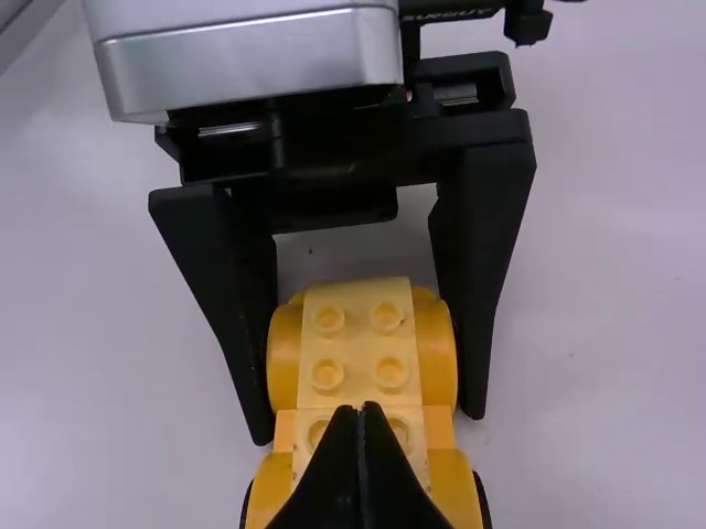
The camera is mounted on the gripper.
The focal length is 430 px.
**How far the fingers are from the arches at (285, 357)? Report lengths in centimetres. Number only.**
3.0

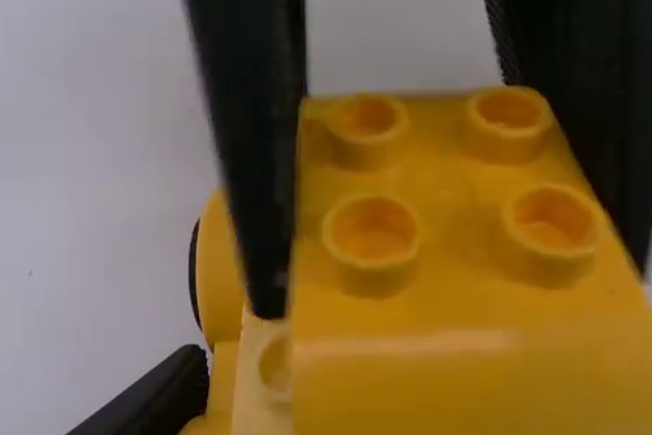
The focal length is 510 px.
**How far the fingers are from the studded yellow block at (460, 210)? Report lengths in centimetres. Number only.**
5.3

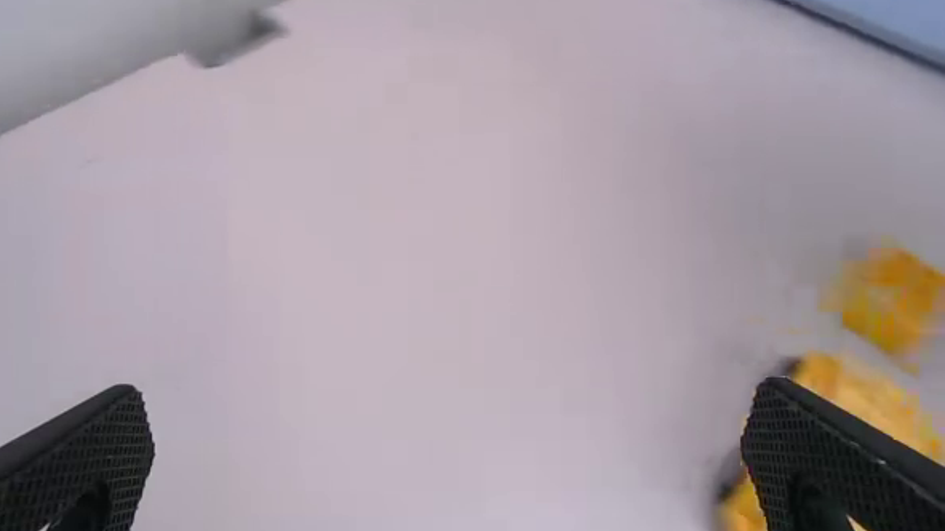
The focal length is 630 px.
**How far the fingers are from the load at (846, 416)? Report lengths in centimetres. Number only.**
5.3

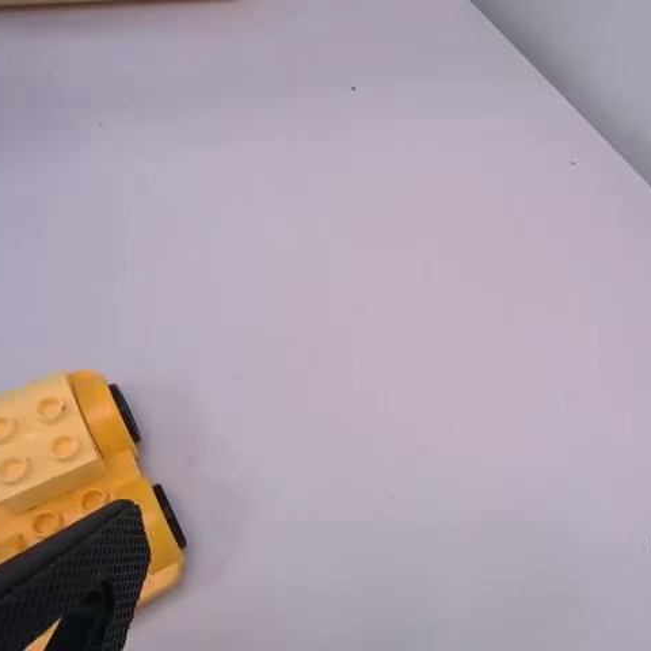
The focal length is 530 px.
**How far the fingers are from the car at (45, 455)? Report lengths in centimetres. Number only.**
14.9

